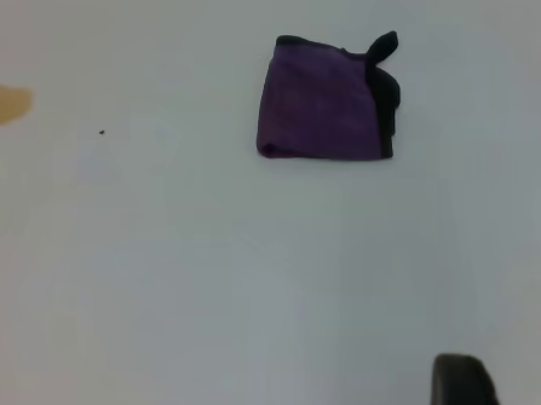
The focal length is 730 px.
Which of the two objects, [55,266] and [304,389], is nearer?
[304,389]

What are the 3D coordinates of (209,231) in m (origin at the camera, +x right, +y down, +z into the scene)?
(-0.046, 0.022, 0.558)

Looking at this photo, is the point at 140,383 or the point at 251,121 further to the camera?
the point at 251,121

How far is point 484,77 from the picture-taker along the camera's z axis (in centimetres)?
63.4

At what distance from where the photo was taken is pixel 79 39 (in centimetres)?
67.0

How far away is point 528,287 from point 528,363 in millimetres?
58

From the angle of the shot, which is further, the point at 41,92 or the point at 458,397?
the point at 41,92

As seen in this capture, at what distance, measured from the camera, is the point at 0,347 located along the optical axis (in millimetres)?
512

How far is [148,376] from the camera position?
0.497 m

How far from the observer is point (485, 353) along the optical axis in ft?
1.634

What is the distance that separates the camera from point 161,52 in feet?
2.164

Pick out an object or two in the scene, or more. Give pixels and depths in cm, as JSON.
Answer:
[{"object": "rag", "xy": [321, 103], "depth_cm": 59.9}]

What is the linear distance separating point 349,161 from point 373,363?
17.1 centimetres

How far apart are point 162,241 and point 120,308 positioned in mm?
60

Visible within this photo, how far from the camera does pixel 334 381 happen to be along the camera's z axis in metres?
0.491

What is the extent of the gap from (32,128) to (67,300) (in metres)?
0.163

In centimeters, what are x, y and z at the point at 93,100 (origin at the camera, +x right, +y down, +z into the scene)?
(-14.8, -8.6, 63.0)

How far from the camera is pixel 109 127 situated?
614 millimetres
